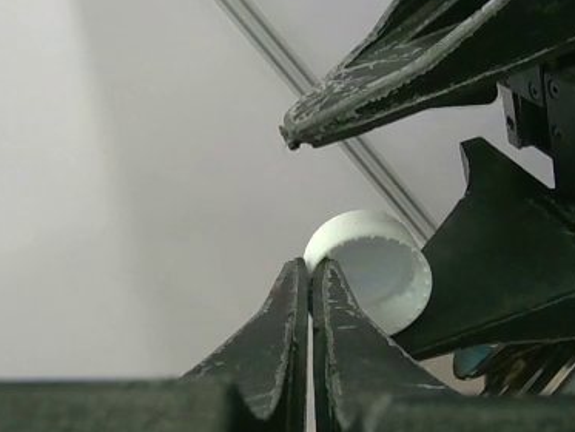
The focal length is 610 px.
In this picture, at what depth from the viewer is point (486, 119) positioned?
782 mm

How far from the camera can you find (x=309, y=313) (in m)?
0.118

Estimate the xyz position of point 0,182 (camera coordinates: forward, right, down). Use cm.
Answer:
(65.6, -30.4, -3.6)

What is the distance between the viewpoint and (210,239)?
779 mm

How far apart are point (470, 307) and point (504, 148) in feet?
2.278

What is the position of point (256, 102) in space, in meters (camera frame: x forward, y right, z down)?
(0.868, -0.043, -0.163)

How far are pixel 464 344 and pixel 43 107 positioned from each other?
65.2 cm

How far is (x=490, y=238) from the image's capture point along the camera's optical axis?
0.174 m

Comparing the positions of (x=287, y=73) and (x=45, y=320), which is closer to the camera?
(x=45, y=320)

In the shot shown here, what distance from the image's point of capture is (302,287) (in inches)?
4.99

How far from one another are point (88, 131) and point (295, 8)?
0.327 meters

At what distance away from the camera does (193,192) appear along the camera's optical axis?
78.1 centimetres

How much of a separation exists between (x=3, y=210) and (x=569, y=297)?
62.3 cm

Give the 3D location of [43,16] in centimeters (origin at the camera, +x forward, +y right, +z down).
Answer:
(71.9, -28.6, -23.6)

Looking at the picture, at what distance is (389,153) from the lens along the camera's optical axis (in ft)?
3.026

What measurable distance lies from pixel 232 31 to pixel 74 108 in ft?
0.873

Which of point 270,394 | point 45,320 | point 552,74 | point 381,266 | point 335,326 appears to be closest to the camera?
point 270,394

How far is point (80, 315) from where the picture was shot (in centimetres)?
67.2

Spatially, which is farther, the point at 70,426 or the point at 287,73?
the point at 287,73

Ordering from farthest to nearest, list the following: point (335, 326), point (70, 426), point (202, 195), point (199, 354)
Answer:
point (202, 195)
point (199, 354)
point (335, 326)
point (70, 426)

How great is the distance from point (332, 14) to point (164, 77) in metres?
0.239

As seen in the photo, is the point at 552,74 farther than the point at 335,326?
Yes

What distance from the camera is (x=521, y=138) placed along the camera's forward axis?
0.221 m
